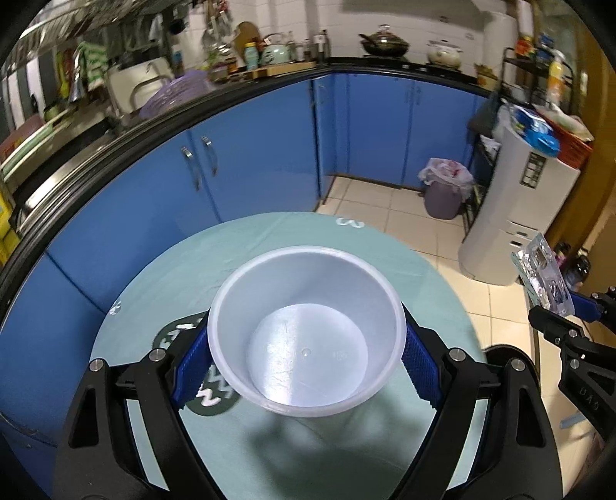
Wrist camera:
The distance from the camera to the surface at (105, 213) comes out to 11 inches.
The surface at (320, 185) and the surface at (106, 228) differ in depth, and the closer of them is the surface at (106, 228).
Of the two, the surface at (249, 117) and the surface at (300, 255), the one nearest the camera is the surface at (300, 255).
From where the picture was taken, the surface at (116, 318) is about 11 inches away.
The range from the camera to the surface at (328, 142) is 51 inches.
